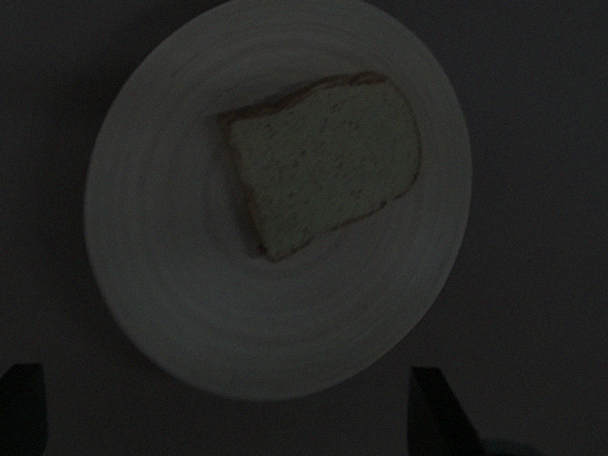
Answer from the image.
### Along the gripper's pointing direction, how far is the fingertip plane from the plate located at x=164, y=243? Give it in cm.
27.1 cm

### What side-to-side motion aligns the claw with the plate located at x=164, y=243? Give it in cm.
6.2 cm to the left

